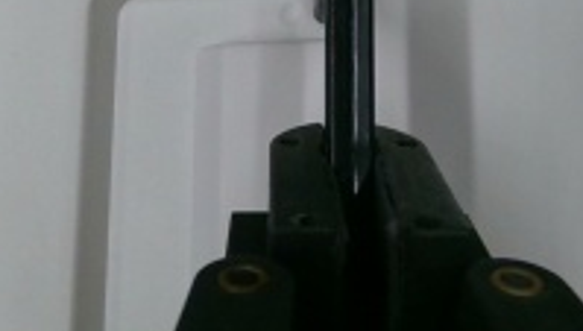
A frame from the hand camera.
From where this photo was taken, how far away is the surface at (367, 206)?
~3.7 in
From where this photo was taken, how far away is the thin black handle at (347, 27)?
~3.8 in
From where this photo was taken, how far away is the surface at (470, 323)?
~2.7 in
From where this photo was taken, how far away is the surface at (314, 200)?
~3.3 in
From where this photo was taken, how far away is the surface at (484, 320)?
~2.6 in
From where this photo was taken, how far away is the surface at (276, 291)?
~2.8 in
